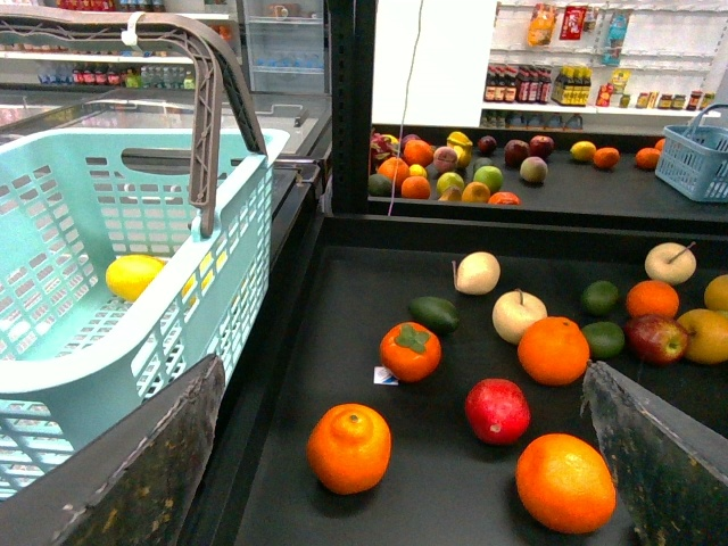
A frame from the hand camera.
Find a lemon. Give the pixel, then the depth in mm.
(134, 276), 519mm
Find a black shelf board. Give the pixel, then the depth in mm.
(341, 387), 643mm
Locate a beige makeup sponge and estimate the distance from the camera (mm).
Not in view.
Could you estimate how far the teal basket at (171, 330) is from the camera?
271mm.
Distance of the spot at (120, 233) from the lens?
551mm.
